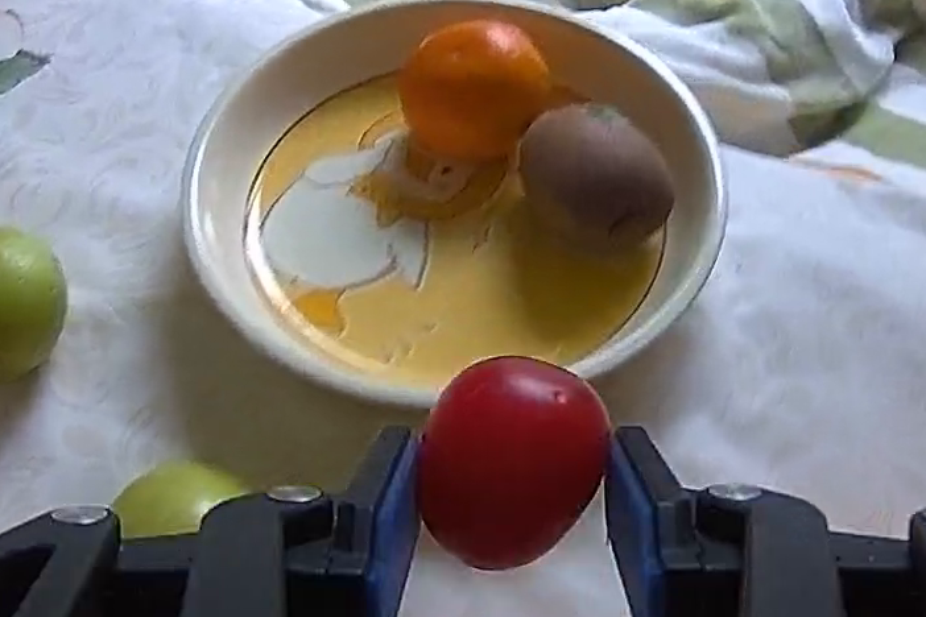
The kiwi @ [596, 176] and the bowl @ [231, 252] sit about 13cm from each other.
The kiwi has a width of 6cm.
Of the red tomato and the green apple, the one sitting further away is the green apple.
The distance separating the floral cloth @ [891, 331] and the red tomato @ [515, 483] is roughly 26cm.
